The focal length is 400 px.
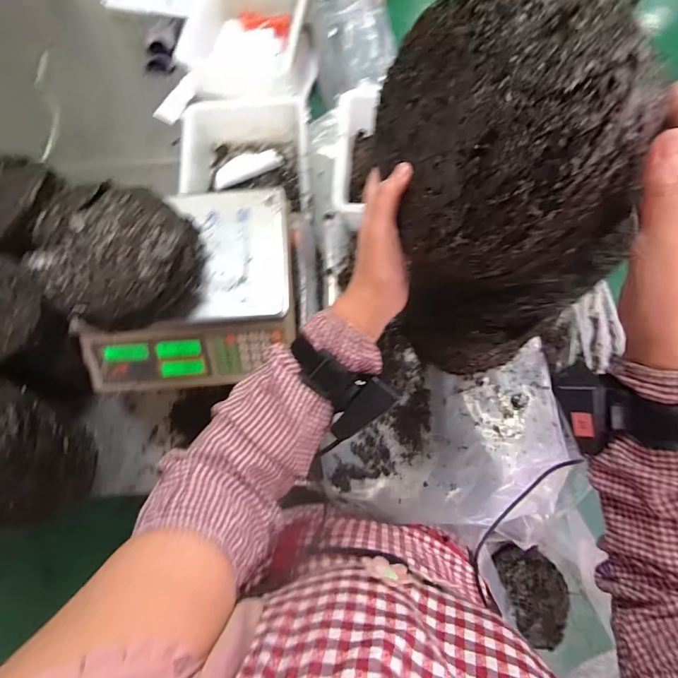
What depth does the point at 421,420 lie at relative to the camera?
0.66 meters

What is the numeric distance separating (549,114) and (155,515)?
1.223 ft

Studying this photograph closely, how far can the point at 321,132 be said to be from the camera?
86.3cm

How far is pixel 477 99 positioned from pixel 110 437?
85.2 cm

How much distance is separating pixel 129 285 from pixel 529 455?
0.64m

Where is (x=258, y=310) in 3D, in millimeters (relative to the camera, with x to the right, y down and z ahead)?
(-120, -43, 606)

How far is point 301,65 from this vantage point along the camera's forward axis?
1.10 metres

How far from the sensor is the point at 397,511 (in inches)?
24.50

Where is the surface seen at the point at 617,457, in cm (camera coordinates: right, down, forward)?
(21.2, 9.0, 30.6)

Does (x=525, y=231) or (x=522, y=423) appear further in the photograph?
(x=522, y=423)

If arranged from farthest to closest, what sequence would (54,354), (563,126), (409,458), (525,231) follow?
(54,354)
(409,458)
(525,231)
(563,126)

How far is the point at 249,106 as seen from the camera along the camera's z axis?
3.191ft

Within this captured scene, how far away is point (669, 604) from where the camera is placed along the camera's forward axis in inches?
11.16

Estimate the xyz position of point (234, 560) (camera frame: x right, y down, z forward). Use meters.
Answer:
(-0.078, 0.165, 0.300)

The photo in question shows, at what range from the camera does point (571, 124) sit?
0.23 m

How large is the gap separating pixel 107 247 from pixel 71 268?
0.05m

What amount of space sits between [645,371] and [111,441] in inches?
34.45

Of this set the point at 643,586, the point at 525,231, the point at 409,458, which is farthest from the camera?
the point at 409,458

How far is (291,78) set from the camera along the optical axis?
3.617 feet

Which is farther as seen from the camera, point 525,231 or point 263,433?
point 263,433

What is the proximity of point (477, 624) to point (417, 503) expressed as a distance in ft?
1.09

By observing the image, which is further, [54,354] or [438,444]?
[54,354]

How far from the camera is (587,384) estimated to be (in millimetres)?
297
